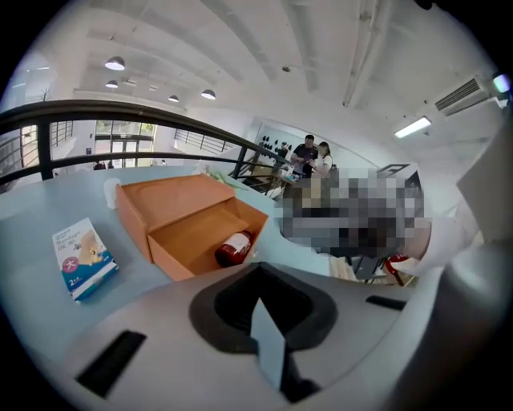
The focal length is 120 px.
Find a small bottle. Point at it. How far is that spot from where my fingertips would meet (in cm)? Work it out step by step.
Where the fingertips would meet: at (265, 260), depth: about 11.0 cm
Small bottle: at (234, 248), depth: about 19.2 cm
Forward = object depth - fingertip depth = 19.2 - 11.0 = 8.2 cm
Right of the fingertips: about -4.5 cm
Down from the fingertips: about 1.9 cm
Distance = sqrt(forward^2 + right^2 + down^2) = sqrt(8.2^2 + (-4.5)^2 + 1.9^2) = 9.5 cm
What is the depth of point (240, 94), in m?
3.230
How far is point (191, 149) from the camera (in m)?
4.649
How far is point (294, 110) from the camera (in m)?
3.202
